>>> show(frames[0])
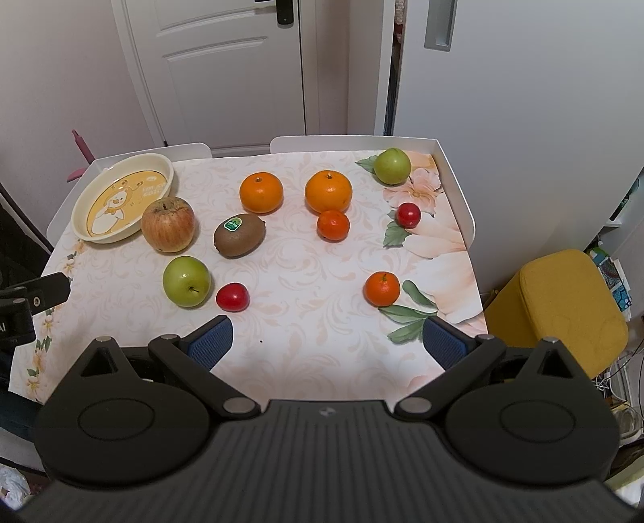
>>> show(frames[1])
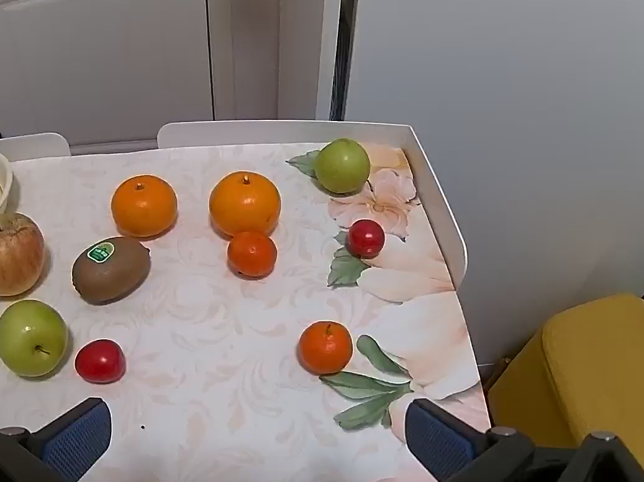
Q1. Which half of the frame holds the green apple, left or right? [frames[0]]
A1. left

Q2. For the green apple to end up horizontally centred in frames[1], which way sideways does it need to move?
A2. right

